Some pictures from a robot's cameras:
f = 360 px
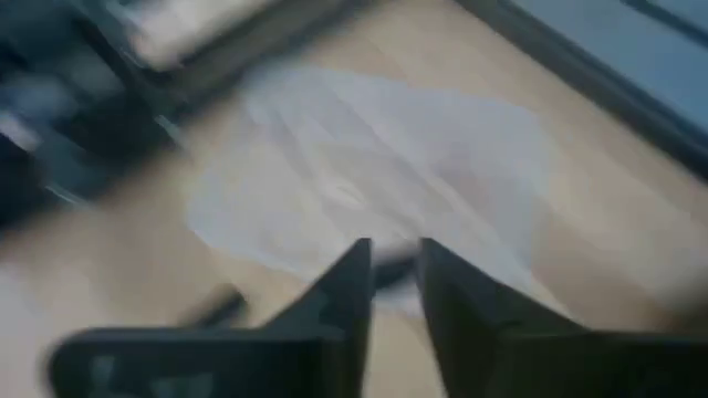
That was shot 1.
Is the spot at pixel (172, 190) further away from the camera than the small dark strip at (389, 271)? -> yes
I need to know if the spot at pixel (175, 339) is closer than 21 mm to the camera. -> no
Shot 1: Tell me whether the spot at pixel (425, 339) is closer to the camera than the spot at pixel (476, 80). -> yes
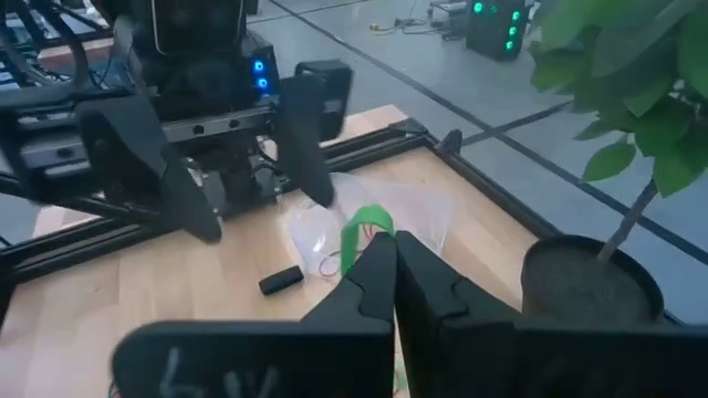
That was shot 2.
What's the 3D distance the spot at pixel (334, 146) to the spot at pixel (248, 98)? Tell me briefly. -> It's about 497 mm.
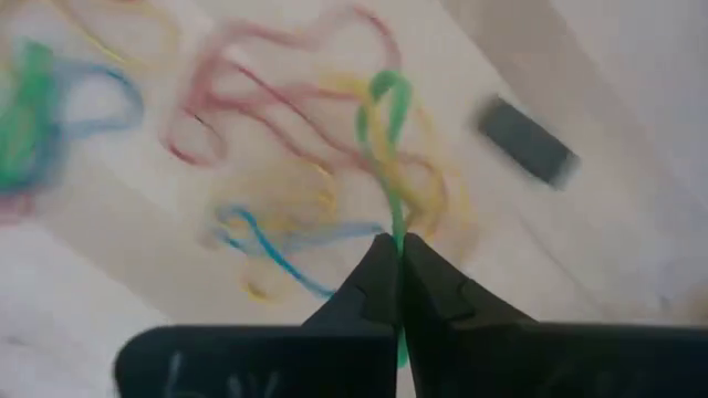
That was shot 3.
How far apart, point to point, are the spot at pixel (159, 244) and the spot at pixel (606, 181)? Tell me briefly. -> Estimated: 274 mm.
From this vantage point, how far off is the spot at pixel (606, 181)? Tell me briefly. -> 228 mm.
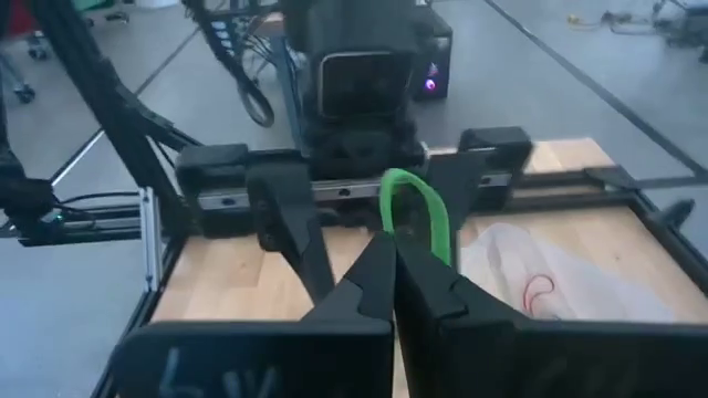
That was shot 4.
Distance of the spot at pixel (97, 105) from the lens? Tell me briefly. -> It's about 437 mm away.
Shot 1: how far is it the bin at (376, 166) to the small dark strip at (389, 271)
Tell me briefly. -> Roughly 89 mm in a straight line.
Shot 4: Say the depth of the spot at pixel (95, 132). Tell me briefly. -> About 2818 mm.
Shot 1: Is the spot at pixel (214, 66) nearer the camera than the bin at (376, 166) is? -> no
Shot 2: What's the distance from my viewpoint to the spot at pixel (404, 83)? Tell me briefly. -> The camera is 3356 mm from the spot at pixel (404, 83).
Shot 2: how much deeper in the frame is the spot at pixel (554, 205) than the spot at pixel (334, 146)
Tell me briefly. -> Approximately 1224 mm.
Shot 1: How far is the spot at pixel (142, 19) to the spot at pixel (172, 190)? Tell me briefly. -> I get 212 mm.
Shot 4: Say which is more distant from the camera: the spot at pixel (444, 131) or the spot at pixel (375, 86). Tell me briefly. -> The farther one is the spot at pixel (444, 131).
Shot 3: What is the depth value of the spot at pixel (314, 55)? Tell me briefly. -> About 189 mm.
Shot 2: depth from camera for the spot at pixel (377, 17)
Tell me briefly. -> It's about 4779 mm away.
